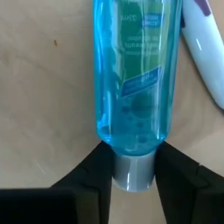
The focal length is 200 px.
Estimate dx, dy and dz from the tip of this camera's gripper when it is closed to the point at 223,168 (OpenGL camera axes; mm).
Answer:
(58, -16, -13)

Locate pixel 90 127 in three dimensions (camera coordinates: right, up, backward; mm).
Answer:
(-11, -8, -102)

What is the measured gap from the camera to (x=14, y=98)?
0.093m

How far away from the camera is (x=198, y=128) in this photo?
0.111 metres

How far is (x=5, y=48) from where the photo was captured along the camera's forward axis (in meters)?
0.086

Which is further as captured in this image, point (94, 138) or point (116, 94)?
point (94, 138)

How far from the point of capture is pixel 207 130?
113 millimetres

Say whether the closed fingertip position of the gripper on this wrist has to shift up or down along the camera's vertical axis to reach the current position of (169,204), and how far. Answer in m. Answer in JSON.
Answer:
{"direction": "down", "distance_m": 0.017}

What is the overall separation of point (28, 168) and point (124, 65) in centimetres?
7.4

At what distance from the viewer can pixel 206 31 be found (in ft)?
0.288

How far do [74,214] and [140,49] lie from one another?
55 millimetres

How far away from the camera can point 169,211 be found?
0.256 feet

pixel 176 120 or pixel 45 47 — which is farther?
pixel 176 120

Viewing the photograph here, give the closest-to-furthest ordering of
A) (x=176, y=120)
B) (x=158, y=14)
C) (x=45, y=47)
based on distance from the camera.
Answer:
(x=158, y=14)
(x=45, y=47)
(x=176, y=120)

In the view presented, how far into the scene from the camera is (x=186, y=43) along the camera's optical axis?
0.315 ft

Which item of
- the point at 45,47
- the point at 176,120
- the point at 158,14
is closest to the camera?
the point at 158,14

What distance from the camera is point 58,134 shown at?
10.1 centimetres

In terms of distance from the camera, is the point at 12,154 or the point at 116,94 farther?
the point at 12,154

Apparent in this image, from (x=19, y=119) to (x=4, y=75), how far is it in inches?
0.84

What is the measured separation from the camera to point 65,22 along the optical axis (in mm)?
86

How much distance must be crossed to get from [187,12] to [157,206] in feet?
0.358

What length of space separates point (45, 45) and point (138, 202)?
10.1 cm

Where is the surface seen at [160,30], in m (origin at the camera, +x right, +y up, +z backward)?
(0.017, 0.028, -0.069)

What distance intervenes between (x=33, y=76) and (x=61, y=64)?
0.045 feet

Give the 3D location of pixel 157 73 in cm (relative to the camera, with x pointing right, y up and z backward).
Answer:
(1.7, 1.4, -7.3)

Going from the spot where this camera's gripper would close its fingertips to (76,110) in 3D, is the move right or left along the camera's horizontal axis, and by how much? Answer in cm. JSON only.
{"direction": "left", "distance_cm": 2.8}

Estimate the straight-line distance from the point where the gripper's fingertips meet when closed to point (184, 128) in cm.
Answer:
3.1
